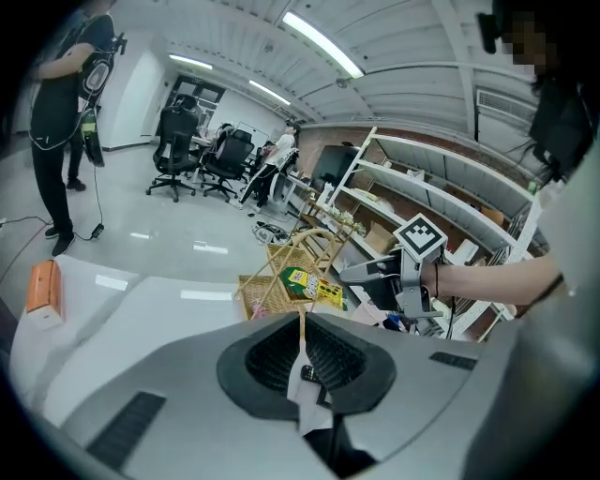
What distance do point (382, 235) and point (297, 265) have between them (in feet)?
3.99

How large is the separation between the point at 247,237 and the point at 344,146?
212.6 centimetres

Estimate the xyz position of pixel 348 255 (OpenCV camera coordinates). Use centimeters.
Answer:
(70.3, 19.8, 209.3)

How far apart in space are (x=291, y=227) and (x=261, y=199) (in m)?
0.70

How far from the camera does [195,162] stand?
4.575 ft

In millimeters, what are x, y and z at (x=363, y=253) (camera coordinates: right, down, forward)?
(919, 167, 2026)

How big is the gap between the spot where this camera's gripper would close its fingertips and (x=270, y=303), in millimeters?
402

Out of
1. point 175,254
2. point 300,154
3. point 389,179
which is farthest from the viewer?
point 300,154

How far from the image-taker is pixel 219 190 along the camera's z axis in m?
2.16

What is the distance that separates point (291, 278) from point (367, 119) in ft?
11.30

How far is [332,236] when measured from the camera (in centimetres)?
33.6

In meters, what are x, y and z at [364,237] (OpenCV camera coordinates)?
(0.771, -0.061, 1.674)

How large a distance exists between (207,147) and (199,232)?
3.689 feet

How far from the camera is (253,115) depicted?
3.71 meters

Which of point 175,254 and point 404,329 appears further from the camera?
point 404,329

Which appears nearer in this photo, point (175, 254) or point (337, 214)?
point (175, 254)

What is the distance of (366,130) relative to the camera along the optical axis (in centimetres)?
227.1

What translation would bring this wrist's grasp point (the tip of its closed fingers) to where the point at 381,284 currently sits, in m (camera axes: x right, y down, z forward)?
(0.127, 0.018, 0.108)

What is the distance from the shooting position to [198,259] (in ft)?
3.15

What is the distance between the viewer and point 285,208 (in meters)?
3.16

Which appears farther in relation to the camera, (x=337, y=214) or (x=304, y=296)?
(x=337, y=214)

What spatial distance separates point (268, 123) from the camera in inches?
157.85

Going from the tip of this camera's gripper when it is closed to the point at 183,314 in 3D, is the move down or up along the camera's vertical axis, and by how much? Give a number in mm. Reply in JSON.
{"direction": "down", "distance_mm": 143}

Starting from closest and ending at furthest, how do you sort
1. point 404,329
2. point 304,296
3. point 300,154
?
point 304,296 → point 404,329 → point 300,154

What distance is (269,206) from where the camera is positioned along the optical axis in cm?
280.7

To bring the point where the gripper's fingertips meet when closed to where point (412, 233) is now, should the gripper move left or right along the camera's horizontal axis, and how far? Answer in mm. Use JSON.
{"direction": "right", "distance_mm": 165}

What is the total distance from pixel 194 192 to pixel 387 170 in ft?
8.07
